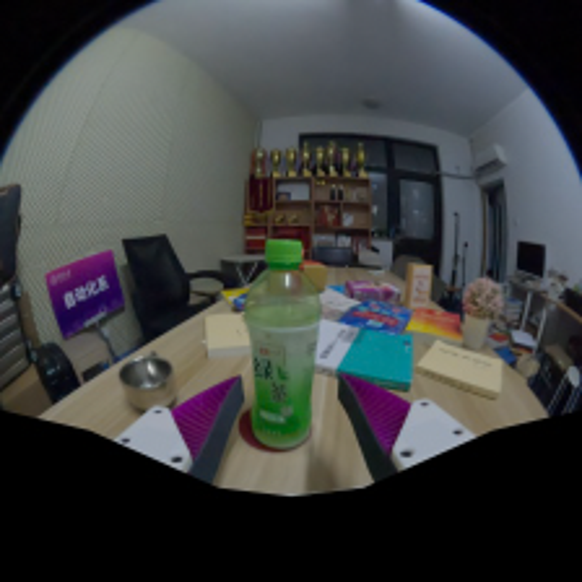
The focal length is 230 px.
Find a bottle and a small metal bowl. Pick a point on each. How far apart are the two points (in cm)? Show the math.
Bottle: pixel (284, 344), depth ≈ 15.5 cm
Small metal bowl: pixel (146, 380), depth ≈ 24.7 cm
Offset in the image plane ≈ 21.5 cm
Depth offset = 24.7 − 15.5 = 9.2 cm
Total distance = √(offset in the image plane² + depth offset²) = √(21.5² + 9.2²) = 23.4 cm
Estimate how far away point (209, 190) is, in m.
2.242
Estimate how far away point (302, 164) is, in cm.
298.8
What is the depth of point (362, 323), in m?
0.523
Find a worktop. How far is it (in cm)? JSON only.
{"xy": [203, 375], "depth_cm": 32.6}
